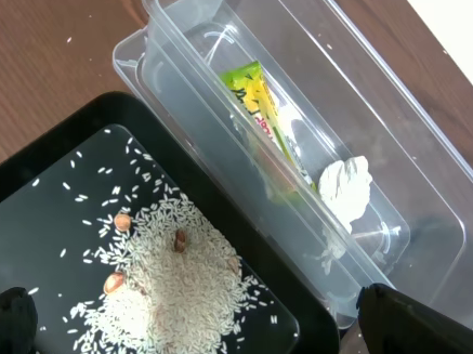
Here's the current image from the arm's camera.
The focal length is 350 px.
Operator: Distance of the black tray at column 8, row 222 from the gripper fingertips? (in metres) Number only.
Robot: 0.218
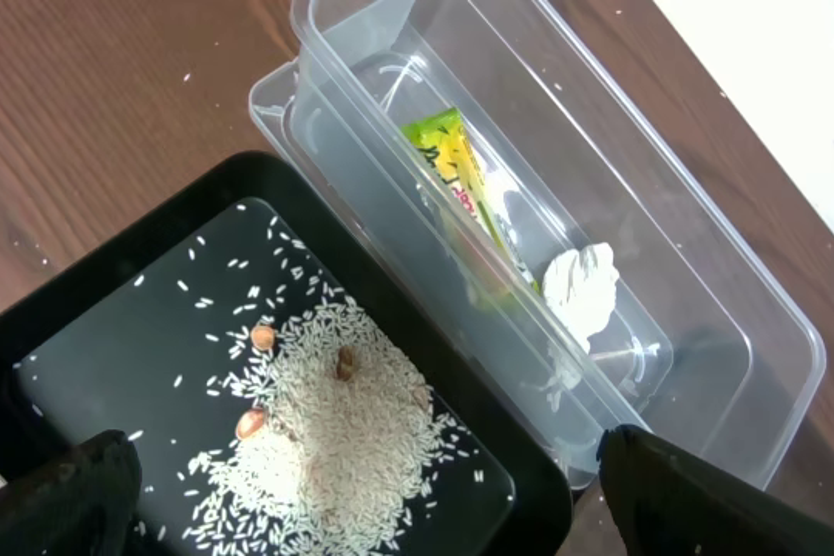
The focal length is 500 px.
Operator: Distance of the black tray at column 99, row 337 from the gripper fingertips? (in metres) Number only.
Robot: 0.218
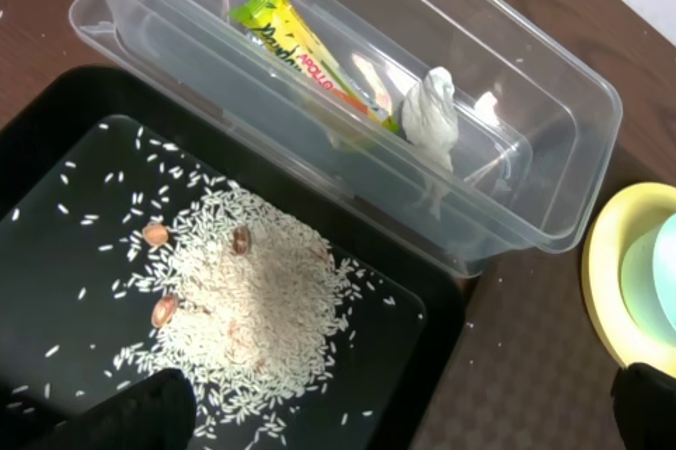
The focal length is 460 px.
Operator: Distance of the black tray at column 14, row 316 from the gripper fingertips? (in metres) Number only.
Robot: 0.261
